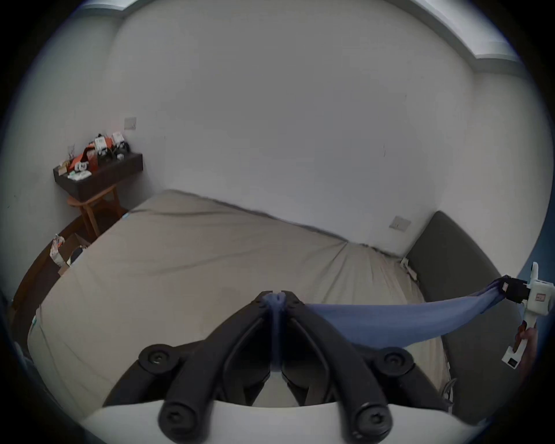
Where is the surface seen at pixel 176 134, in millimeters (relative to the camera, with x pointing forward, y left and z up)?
(834, 653, 568)

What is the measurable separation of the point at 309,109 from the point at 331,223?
0.70 meters

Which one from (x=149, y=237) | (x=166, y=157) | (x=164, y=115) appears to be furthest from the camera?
(x=166, y=157)

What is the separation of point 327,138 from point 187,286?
944 mm

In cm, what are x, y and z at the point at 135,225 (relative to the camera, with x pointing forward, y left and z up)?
(66.0, 76.0, -1.3)

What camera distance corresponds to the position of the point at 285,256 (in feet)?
2.62

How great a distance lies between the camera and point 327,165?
855mm

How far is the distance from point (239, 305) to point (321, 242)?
0.63m

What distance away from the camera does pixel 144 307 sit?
0.39 metres

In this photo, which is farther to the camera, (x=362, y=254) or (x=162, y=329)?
(x=362, y=254)

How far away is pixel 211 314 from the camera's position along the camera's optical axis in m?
0.47

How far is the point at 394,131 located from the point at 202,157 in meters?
1.15

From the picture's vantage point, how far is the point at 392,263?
3.227 ft

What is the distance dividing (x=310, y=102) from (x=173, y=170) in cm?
97.6

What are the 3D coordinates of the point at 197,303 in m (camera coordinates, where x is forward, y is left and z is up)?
(0.482, 0.279, -0.279)

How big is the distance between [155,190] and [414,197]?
1921 mm

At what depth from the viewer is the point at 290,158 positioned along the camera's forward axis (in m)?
0.86

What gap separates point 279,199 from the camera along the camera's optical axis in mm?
1002

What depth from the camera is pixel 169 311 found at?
41.8cm

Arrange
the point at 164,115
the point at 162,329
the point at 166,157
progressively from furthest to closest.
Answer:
1. the point at 166,157
2. the point at 164,115
3. the point at 162,329

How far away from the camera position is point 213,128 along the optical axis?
0.81 meters

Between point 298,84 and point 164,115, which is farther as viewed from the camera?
point 164,115

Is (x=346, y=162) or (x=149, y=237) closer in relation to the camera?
(x=149, y=237)
